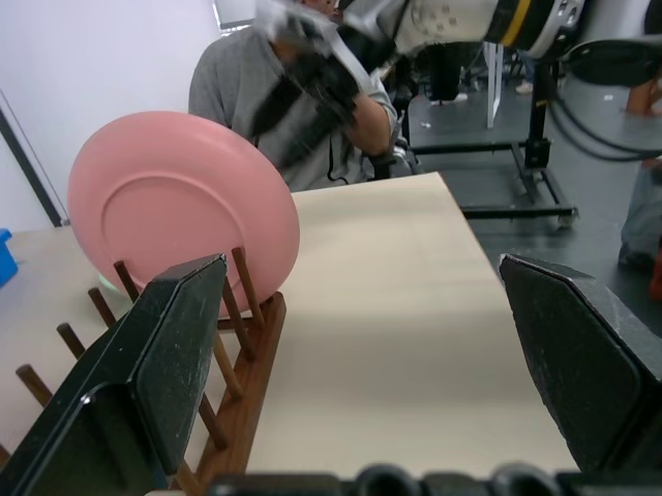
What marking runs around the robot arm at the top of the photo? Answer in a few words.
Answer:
A yellow band
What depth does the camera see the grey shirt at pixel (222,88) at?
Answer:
0.881 metres or so.
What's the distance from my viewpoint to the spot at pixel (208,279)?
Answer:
The depth is 0.091 metres.
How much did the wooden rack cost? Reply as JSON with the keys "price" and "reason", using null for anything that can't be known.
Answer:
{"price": null, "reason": "The photo doesn't show what the rack cost, so I can't tell."}
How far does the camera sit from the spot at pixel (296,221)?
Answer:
I'd say 0.358 metres.
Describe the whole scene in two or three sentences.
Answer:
A pink plate stands upright in a wooden dish rack on a pale table, with dark gripper fingers in the foreground on both sides. Behind the table, a person in a grey shirt sits near a robot arm that reaches in from the top. The background shows a white wall on the left and a grey floor with a black metal stand on the right.
